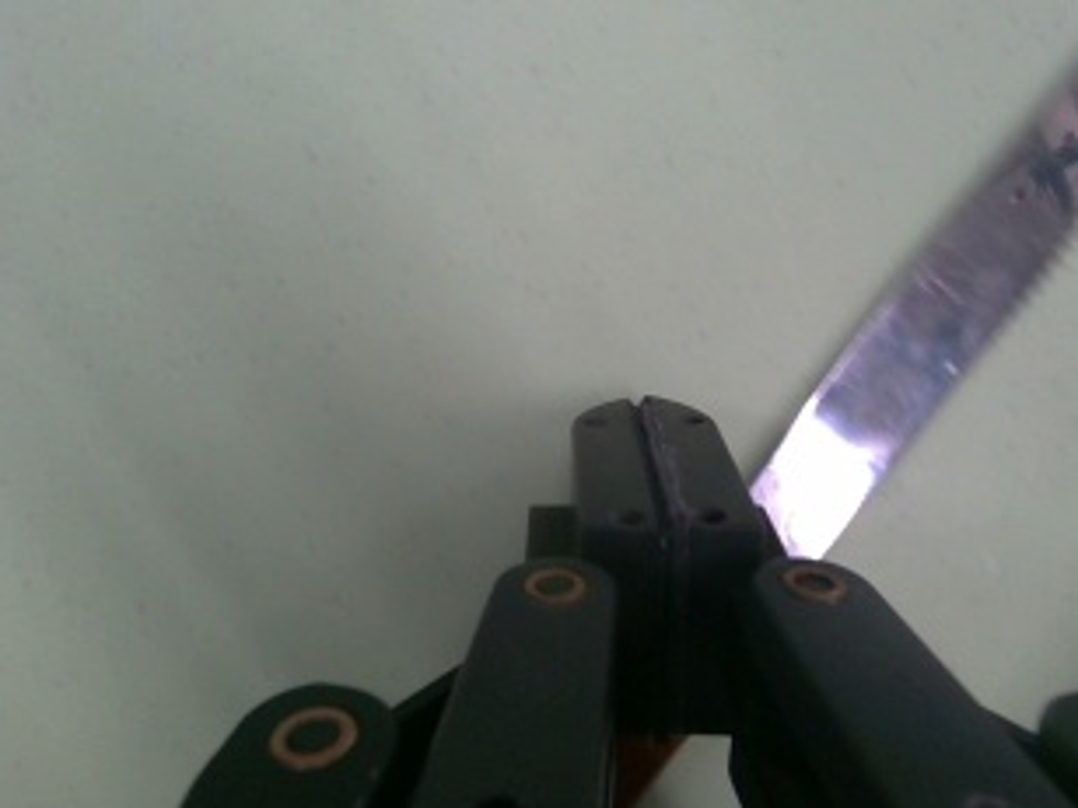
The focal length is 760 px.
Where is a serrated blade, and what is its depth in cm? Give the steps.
Position in the image: (950, 316)
Opposite edges: (932, 238), (1017, 305)
Apparent size = sqrt((1017 - 932)**2 + (305 - 238)**2) = 108 px
True size ~ 1.6 cm
Depth = focal length * true size / apparent size = 760 * 1.6 / 108 = 11.3 cm
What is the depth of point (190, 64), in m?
0.117
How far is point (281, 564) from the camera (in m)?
0.114
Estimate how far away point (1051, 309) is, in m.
0.109
